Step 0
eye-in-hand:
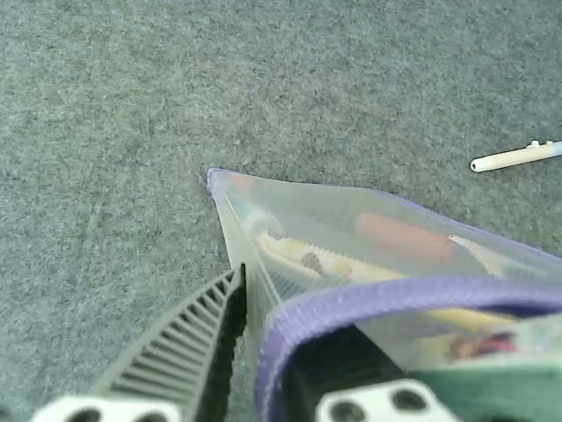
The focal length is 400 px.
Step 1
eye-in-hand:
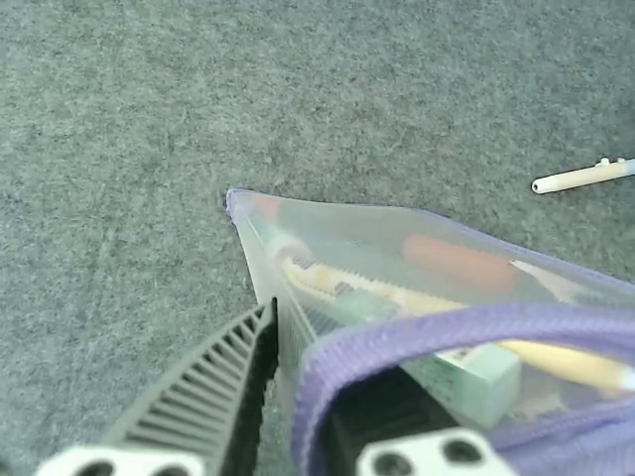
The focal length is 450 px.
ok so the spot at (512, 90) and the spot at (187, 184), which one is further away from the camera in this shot spot at (512, 90)
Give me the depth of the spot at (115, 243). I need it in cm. 26.3
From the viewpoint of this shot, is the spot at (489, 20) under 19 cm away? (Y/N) N
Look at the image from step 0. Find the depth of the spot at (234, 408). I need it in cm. 25.0
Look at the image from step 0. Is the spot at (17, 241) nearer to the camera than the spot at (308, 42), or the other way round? spot at (17, 241)
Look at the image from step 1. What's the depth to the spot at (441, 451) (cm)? 7.5
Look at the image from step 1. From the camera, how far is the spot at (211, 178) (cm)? 28.6
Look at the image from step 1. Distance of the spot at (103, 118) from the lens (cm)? 28.2
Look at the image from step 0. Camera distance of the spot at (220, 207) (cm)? 27.5
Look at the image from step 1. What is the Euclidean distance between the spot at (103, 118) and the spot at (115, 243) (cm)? 8.2
